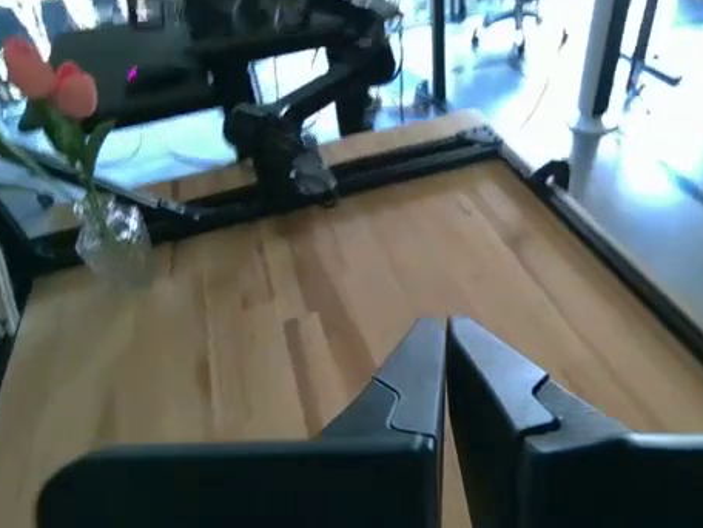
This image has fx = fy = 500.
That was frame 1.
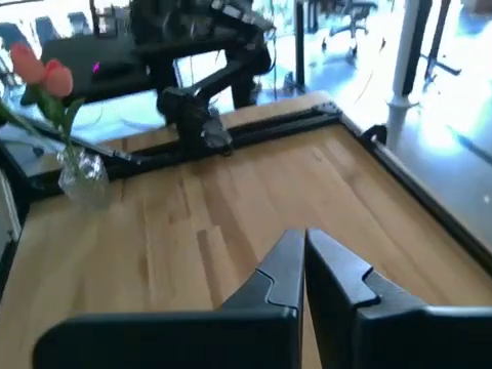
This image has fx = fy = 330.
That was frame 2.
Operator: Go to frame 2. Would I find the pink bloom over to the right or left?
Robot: Left.
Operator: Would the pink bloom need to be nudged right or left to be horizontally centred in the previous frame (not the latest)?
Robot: Right.
